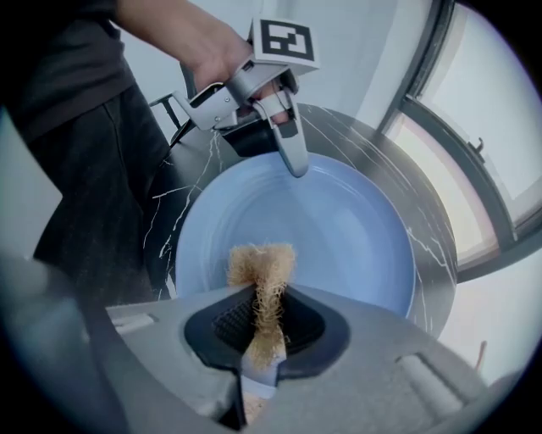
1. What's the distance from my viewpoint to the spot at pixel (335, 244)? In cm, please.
13.5cm
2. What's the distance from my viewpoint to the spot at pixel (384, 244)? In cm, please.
13.0cm
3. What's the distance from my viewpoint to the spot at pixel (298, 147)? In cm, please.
13.7cm
